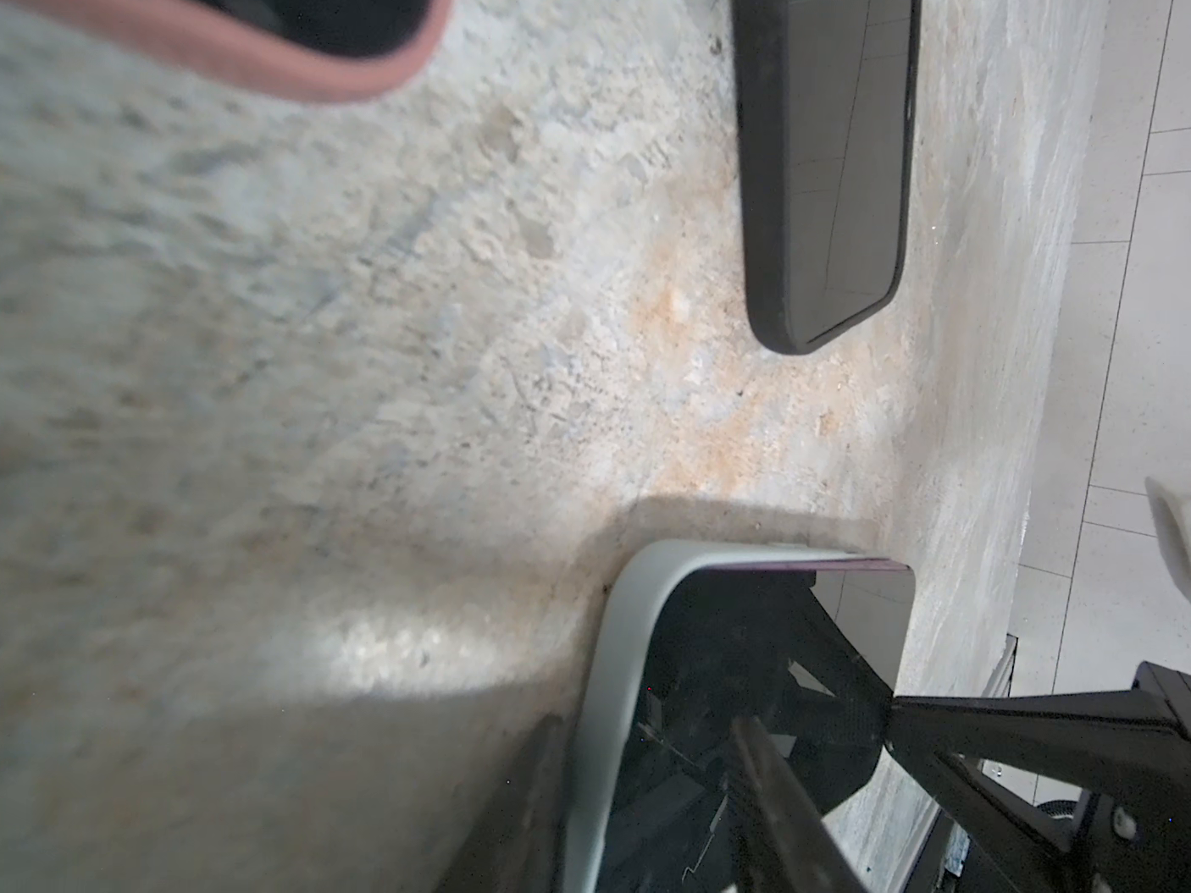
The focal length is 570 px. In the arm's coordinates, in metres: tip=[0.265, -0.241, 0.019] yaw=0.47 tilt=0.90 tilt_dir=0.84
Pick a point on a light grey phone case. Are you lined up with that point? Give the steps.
Light grey phone case: at (600, 669)
Going straight down, the gripper lands at: (636, 740)
Error right in the picture ≈ 0.000 m
Error up in the picture ≈ 0.010 m
Picture right, in the arm's axes = (cos(yaw), sin(yaw)) = (cos(0.47), sin(0.47)) = (0.892, 0.453)
Picture up, in the arm's axes = (-sin(yaw), cos(yaw)) = (-0.453, 0.892)
Move = error right × picture right + error up × picture up = 0.000 × (0.892, 0.453) + 0.010 × (-0.453, 0.892) = (-0.005, 0.009) m
New position = tip + move = (0.265, -0.241) + (-0.005, 0.009) = (0.260, -0.232) m
Length of the move = √((-0.005)² + 0.009²) = 0.010 m
Lined up (within 0.02 m)? 0.010 < 0.02, so yes
